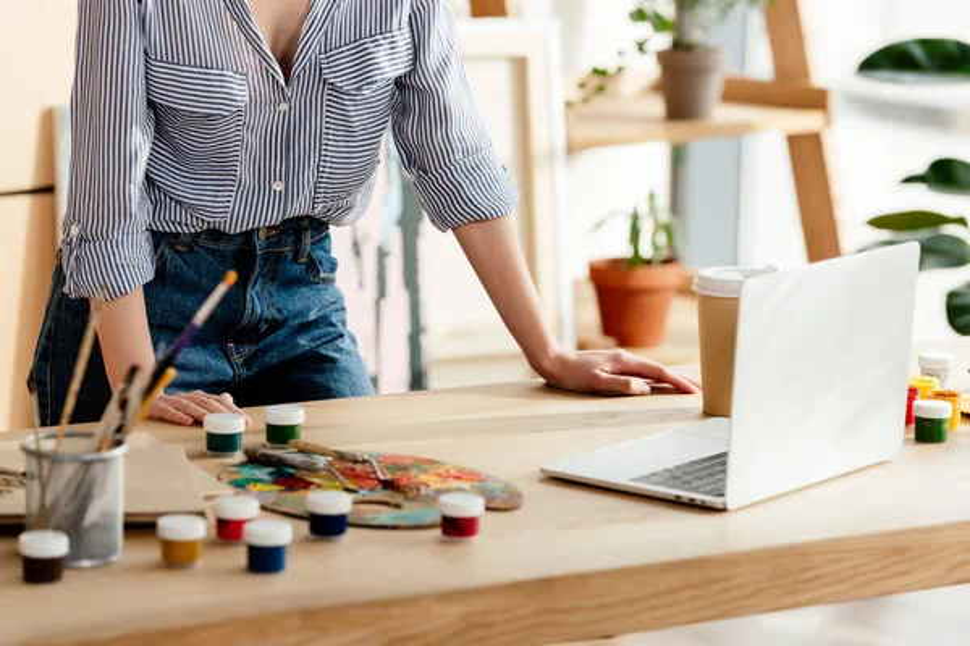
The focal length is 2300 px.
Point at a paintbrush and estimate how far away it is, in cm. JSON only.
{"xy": [78, 372], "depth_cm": 169.4}
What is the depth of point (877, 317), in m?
2.009
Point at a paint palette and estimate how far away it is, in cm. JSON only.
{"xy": [372, 493], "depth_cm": 189.3}
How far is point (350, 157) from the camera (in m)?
2.453
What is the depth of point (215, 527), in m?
1.789
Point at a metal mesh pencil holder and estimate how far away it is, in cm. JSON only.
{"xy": [78, 496], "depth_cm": 170.0}
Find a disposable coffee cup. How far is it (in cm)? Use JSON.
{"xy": [720, 330], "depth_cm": 215.0}
